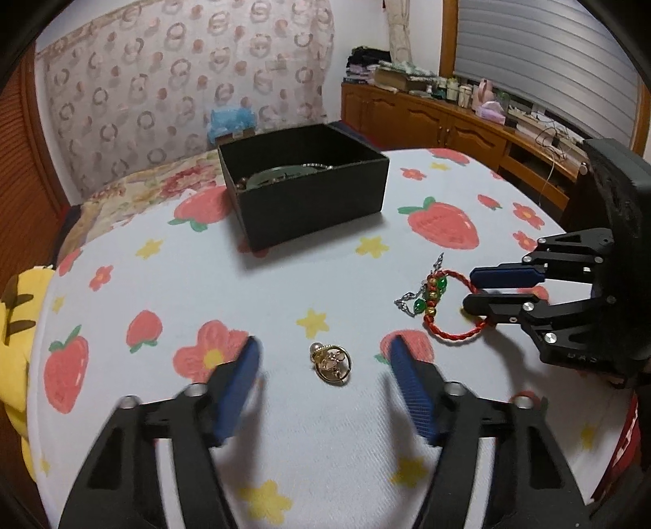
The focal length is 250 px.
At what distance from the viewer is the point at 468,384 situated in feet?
0.41

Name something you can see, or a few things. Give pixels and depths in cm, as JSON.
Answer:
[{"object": "black box", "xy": [309, 203], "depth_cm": 18.7}]

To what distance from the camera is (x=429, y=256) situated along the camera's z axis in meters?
0.20

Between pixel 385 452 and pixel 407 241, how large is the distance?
0.535 ft

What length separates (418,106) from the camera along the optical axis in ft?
4.00

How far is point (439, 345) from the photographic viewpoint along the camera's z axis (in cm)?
14.4

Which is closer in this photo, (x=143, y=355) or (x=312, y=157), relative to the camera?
(x=143, y=355)

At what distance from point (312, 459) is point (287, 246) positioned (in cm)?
15.4

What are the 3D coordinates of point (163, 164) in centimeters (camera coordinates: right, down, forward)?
(-127.9, -88.7, 152.7)

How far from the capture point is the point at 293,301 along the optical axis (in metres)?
0.17

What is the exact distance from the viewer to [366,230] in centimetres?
21.4

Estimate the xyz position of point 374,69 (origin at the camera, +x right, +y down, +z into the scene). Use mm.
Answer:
(371, -1582, 1394)

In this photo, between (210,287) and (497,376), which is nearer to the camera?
(497,376)

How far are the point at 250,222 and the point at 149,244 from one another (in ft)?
0.42

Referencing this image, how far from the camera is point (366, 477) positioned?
0.311ft

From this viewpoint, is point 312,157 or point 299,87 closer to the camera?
point 312,157

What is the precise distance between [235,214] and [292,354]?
0.514ft

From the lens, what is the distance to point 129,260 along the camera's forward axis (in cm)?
19.4
